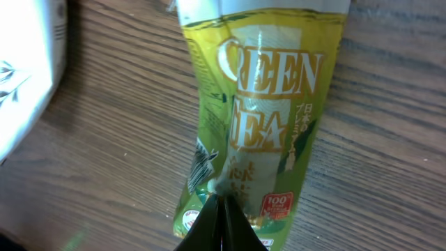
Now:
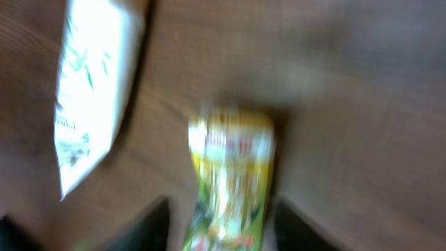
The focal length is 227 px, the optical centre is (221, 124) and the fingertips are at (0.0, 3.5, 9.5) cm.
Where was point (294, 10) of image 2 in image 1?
out of view
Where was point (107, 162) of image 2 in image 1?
[65, 118]
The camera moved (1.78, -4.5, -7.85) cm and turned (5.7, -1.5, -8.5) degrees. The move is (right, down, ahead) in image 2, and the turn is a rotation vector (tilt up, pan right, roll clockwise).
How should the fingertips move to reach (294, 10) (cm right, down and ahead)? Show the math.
In image 1: out of view, so can't triangulate
Estimated depth ≈ 14.6 cm
Right of the camera = (x - centre x) * depth / focal length = (294 - 221) * 14.6 / 227 = 4.7 cm
Down from the camera = (y - centre y) * depth / focal length = (10 - 124) * 14.6 / 227 = -7.3 cm
Offset = (right, down, depth) - fingertips = (4.7, -7.3, 14.6) - (0.0, 3.5, 9.5) = (4.7, -10.8, 5.1) cm
Between the fingers? no
